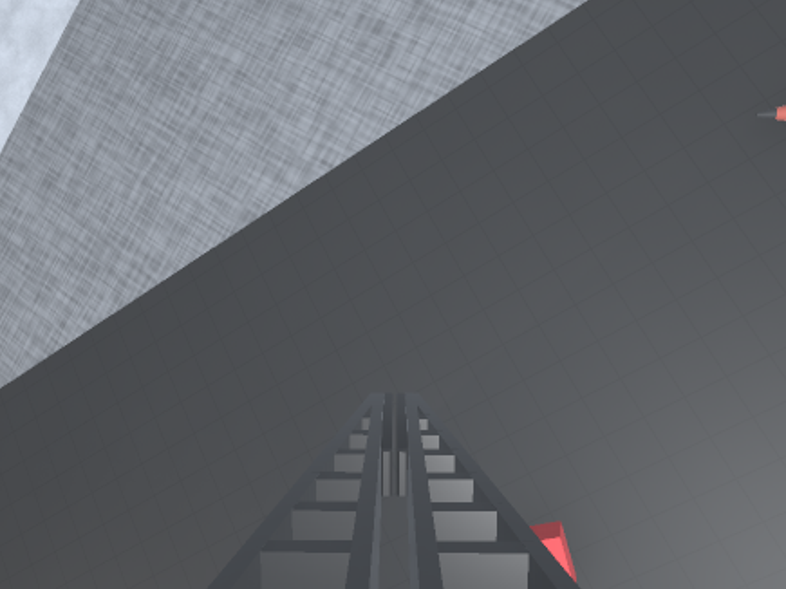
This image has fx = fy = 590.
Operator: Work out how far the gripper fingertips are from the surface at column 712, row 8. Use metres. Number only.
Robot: 0.214
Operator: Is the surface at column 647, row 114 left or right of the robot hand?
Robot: right
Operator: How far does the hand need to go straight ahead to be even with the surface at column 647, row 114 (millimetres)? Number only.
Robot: 99
